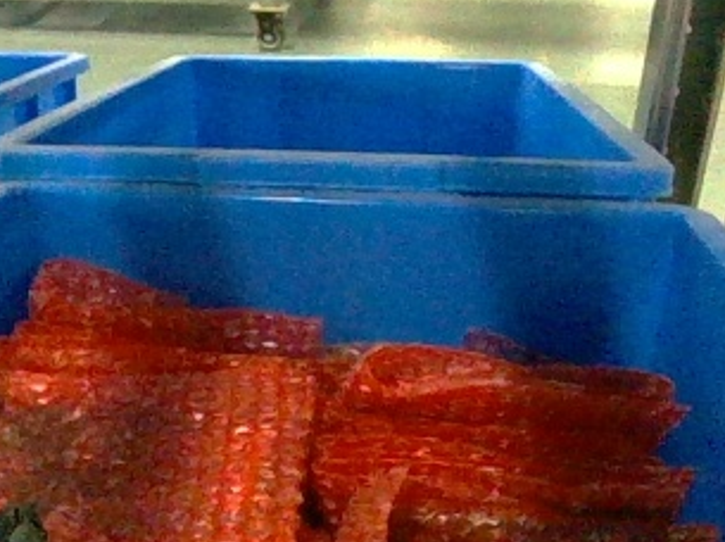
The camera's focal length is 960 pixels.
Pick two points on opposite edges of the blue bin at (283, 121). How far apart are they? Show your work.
Actual size ≈ 35.6 cm
Edges: (49, 115), (629, 132)
Size in pixels = √((629 − 49)² + (132 − 115)²) = 580 px
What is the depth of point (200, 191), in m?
0.477
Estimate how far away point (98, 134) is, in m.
0.637
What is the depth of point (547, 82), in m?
0.786
